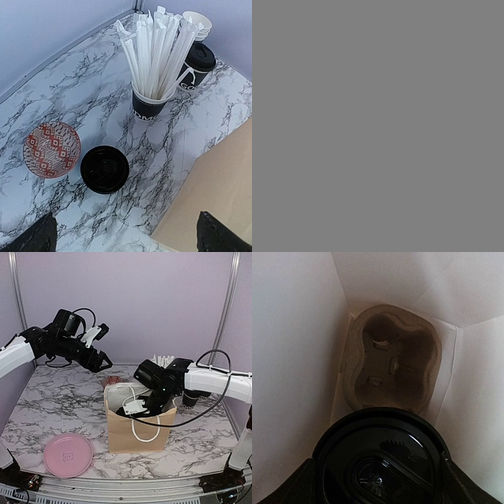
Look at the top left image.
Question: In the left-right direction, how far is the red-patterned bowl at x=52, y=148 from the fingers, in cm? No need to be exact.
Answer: Left: 16 centimeters

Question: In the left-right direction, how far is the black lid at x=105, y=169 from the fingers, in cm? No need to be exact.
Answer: Left: 4 centimeters

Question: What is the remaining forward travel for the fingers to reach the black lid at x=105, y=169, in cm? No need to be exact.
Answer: 23 centimeters

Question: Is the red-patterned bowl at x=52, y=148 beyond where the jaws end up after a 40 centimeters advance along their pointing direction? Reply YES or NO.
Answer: NO

